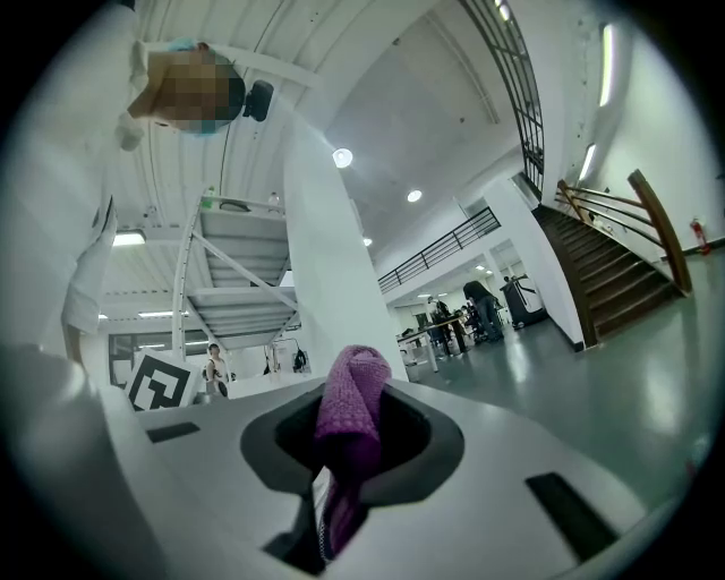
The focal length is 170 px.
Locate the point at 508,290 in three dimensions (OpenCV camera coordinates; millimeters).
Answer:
(3214, -50, 2985)

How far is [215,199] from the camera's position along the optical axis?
2.008ft

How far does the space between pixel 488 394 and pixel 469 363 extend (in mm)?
1186

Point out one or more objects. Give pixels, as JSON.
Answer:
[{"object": "purple cloth", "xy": [351, 400]}]

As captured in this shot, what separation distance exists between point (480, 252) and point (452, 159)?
10.191 ft

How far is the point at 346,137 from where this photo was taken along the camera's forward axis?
3.39m

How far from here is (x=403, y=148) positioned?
3.92 m

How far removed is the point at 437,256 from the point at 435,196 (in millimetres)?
2255

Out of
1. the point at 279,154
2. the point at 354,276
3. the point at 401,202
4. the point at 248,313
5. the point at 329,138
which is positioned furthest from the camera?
the point at 401,202

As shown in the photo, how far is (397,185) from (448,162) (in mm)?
1844

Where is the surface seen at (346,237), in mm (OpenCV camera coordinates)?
(-45, -213, 637)

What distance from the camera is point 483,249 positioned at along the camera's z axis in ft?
14.85

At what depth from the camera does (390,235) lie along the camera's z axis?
7.10 meters

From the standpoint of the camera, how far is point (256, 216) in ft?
2.46

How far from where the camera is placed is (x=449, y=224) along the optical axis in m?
5.46

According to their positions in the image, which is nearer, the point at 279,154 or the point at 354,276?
the point at 354,276

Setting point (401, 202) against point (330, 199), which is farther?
point (401, 202)

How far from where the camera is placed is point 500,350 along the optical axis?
222.5 cm
